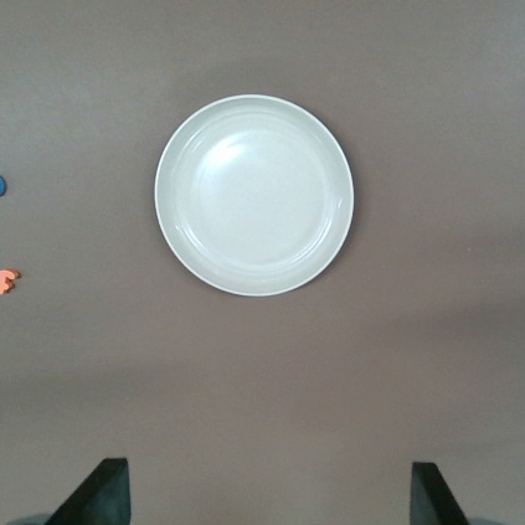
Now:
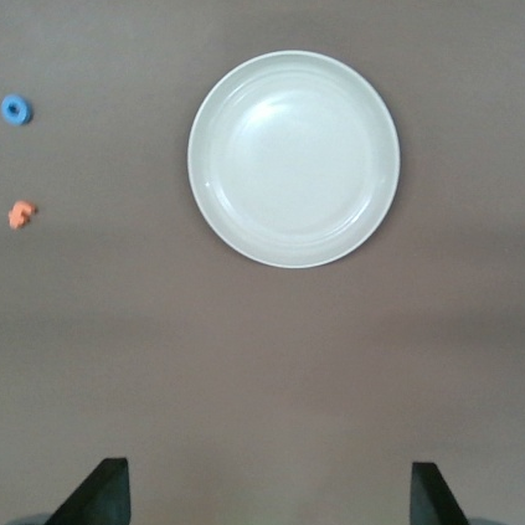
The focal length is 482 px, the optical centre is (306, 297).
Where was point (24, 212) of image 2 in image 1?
[8, 279]
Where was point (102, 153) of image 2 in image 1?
[75, 213]
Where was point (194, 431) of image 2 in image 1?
[198, 468]
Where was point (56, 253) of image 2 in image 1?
[43, 314]
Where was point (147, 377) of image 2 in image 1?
[145, 421]
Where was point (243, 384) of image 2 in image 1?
[240, 414]
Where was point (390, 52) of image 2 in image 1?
[329, 84]
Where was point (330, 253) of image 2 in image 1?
[302, 276]
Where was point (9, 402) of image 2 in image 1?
[14, 466]
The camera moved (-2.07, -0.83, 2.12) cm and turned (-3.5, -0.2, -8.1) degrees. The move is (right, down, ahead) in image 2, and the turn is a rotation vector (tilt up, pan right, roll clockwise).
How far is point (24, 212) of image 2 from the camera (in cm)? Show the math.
Same point in image 1: (8, 279)
Lens distortion: small
With the camera's turn undone = (8, 279) rotated by (3.5, 0.2, 8.1) degrees = (16, 208)
Shift in x = 16 − 24 = -8 px, too small to triangulate
Depth by eye ≈ 50.0 cm
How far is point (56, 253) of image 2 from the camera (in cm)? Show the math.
Same point in image 1: (43, 314)
Lens distortion: small
With the camera's turn undone = (43, 314) rotated by (3.5, 0.2, 8.1) degrees = (47, 248)
Shift in x = 47 − 56 = -9 px, too small to triangulate
Depth by eye ≈ 52.0 cm
